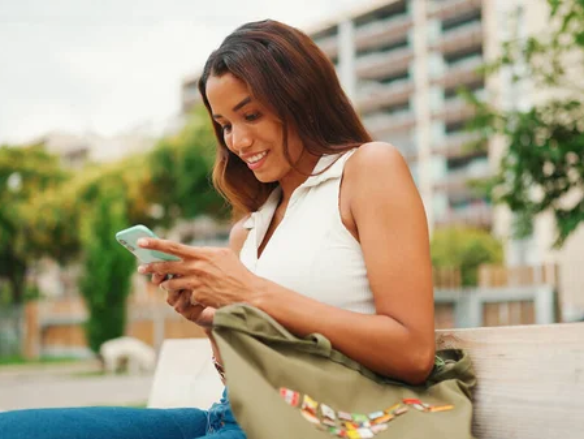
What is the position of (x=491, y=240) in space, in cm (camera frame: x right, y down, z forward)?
(982, 103, 3817)

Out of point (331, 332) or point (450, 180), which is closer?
point (331, 332)

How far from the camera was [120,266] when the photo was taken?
21979 millimetres

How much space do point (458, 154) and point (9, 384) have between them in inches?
1312

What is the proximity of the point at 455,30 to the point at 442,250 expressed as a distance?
17.3 m

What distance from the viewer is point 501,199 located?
11794mm

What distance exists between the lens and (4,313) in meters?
31.9

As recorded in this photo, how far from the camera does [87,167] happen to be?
3689cm

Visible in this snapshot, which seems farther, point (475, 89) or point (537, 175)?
point (475, 89)

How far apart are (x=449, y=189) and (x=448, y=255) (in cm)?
1032

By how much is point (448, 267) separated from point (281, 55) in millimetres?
33265

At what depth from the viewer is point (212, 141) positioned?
2475 millimetres

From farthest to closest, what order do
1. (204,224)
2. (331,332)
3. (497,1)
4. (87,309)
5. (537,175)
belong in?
(204,224) > (497,1) > (87,309) > (537,175) > (331,332)

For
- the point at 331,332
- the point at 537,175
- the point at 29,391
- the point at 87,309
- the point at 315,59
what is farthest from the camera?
the point at 87,309

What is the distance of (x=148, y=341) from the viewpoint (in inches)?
1138

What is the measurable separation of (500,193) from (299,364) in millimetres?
11202

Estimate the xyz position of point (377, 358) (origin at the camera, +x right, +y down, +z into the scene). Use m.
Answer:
(0.16, 0.27, 1.49)

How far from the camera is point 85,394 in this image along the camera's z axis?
13052 millimetres

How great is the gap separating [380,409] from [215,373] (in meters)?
1.13

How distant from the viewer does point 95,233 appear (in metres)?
21.8

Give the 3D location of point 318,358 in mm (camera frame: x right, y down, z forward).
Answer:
(48, 258, 1442)

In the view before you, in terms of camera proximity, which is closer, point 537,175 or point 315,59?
point 315,59

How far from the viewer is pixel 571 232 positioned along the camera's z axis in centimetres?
1106
